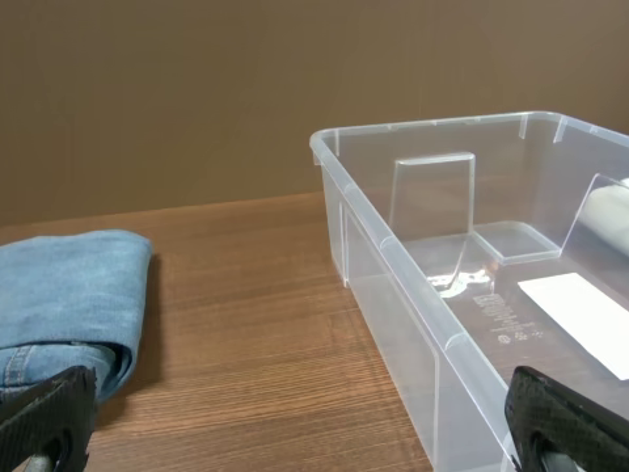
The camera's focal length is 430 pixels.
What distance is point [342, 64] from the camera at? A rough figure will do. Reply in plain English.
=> Estimated at 55 cm.
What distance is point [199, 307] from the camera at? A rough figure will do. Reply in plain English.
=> Estimated at 40 cm.
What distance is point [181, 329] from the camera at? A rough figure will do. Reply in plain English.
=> Estimated at 38 cm.
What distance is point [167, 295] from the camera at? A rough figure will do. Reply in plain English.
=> Estimated at 42 cm.
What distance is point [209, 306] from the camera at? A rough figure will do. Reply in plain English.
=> Estimated at 40 cm.
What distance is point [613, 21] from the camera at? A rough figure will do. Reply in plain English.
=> Estimated at 59 cm.
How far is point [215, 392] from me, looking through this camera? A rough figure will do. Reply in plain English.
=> 31 cm, roughly.
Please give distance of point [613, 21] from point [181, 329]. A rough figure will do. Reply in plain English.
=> Just about 68 cm.
